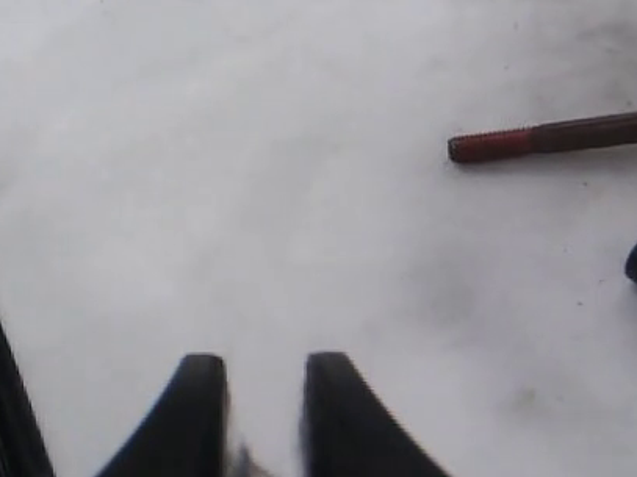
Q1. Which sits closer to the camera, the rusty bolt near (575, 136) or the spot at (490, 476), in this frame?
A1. Between the rusty bolt near (575, 136) and the spot at (490, 476), the lens is nearest to the spot at (490, 476).

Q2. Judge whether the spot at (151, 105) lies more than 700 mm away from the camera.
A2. no

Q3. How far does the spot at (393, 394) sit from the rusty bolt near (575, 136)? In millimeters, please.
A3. The distance from the rusty bolt near (575, 136) to the spot at (393, 394) is 103 mm.

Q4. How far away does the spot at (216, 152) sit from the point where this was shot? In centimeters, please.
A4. The distance from the camera to the spot at (216, 152) is 31.1 cm.

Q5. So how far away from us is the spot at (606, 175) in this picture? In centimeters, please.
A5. Looking through the camera, the spot at (606, 175) is about 25.0 cm away.

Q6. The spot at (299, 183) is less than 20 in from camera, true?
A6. yes

